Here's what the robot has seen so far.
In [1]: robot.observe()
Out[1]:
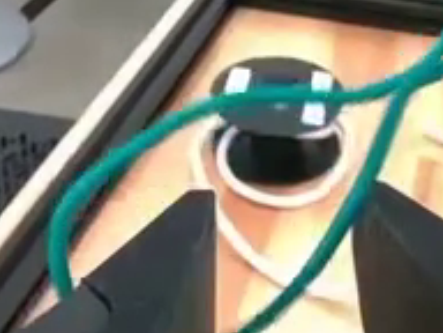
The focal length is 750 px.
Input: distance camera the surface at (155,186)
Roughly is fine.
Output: 37cm
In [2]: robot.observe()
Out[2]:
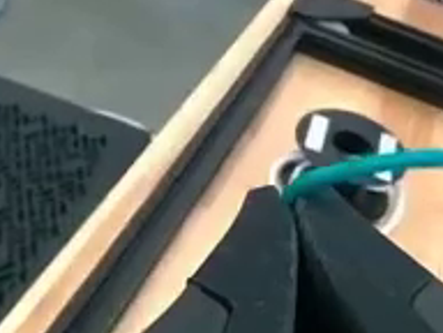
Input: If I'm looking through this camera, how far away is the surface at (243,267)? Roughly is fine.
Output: 8cm
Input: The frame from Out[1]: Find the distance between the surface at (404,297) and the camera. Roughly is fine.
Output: 8cm
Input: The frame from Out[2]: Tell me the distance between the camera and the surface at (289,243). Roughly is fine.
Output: 8cm
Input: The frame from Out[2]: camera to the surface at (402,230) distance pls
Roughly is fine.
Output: 44cm
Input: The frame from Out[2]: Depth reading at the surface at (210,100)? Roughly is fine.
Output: 47cm
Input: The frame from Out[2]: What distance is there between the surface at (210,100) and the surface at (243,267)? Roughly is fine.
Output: 40cm
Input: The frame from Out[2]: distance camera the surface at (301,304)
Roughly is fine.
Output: 9cm
